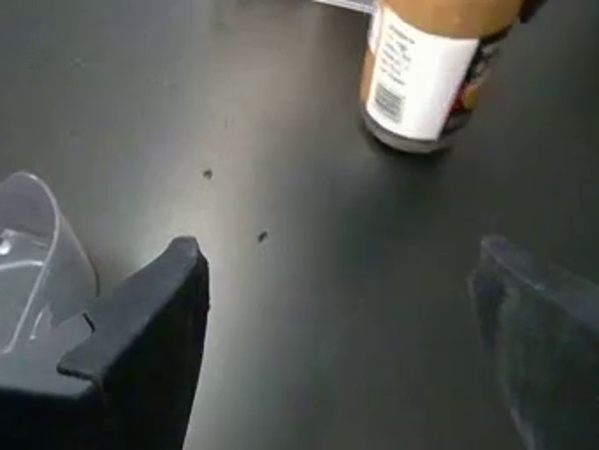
Q1. How far ahead of the fingertips is the brown-topped jar, measured along the gripper's pointing direction?
A1. Still 11.9 centimeters.

Q2. Do we move right or left to line up with the brown-topped jar?
A2. That's right.

Q3. To aim straight at the brown-topped jar, how far up or down in the gripper frame should the gripper travel?
A3. Move 3.6 centimeters up.

